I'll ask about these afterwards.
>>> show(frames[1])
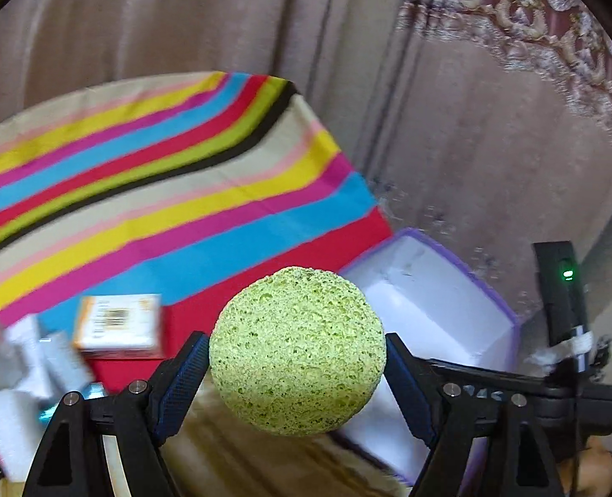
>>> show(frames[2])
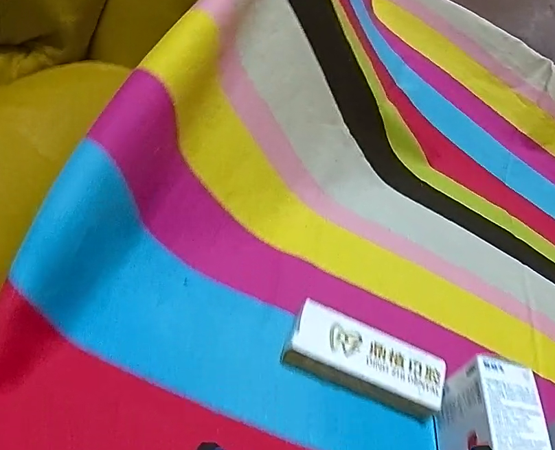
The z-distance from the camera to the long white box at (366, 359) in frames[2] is 180 mm.
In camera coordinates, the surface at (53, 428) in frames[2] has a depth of 133 mm.
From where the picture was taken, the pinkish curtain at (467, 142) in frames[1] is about 706 mm away.
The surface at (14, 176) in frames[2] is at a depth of 200 mm.
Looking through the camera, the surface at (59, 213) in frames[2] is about 161 mm away.
